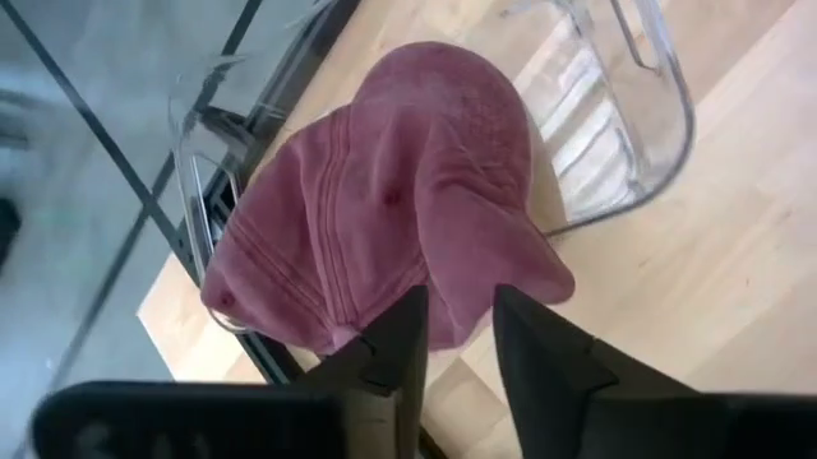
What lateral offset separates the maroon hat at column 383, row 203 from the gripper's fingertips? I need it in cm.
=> Left: 2.3 cm.
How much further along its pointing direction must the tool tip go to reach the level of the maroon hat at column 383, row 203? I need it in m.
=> 0.079 m.
